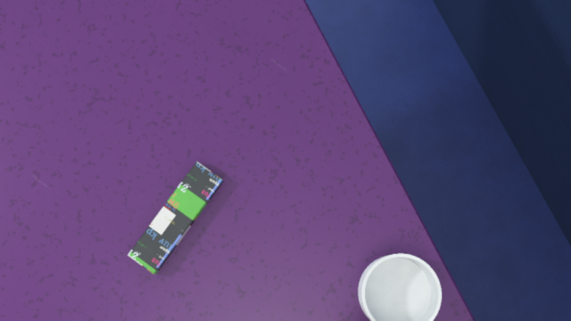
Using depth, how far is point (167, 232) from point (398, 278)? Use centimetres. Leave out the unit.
19.7
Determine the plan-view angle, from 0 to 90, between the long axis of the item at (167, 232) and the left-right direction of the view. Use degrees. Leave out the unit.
55
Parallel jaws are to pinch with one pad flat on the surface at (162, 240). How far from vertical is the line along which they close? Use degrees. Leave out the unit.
0
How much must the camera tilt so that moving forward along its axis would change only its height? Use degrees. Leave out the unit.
9
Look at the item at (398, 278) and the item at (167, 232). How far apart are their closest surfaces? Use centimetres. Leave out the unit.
14.1
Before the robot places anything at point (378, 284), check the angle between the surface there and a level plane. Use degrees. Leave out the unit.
0
